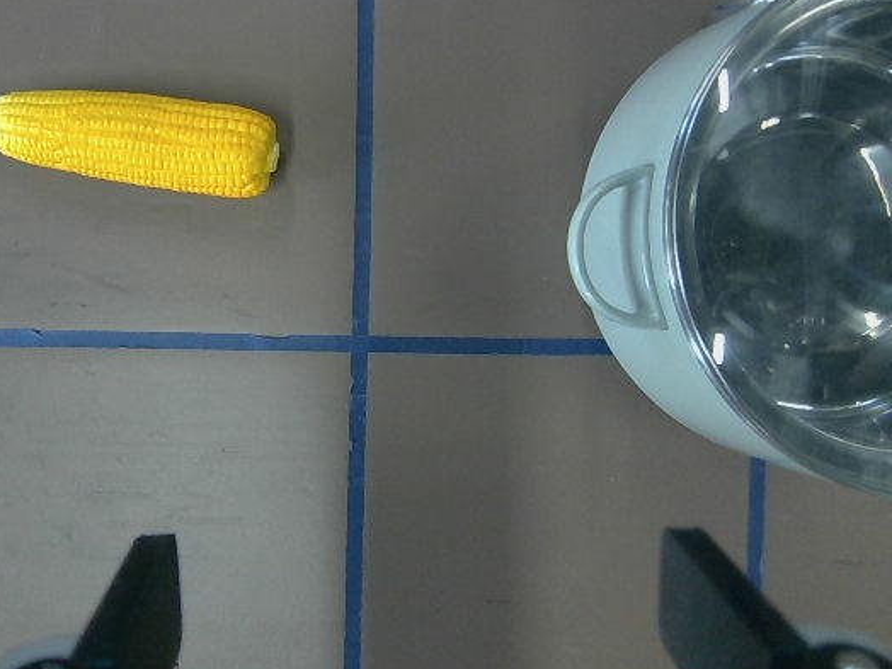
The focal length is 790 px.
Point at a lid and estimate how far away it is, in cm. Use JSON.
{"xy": [780, 174], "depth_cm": 42.1}
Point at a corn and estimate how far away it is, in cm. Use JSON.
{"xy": [145, 140], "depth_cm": 41.5}
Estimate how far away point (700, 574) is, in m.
0.128
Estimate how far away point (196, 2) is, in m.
0.460
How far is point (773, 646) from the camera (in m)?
0.109
